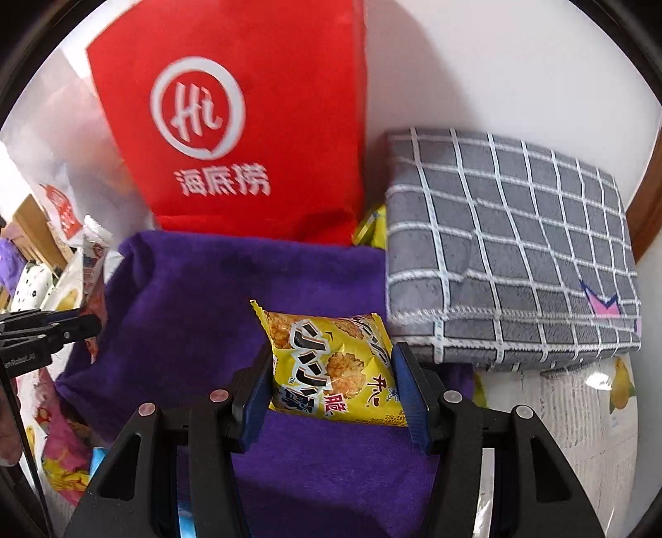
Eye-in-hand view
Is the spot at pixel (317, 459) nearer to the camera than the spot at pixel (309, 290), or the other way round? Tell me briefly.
The spot at pixel (317, 459), I think.
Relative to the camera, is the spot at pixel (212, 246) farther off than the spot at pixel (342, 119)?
Yes.
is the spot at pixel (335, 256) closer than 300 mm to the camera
Yes.
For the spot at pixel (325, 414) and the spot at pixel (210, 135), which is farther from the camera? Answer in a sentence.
I think the spot at pixel (210, 135).
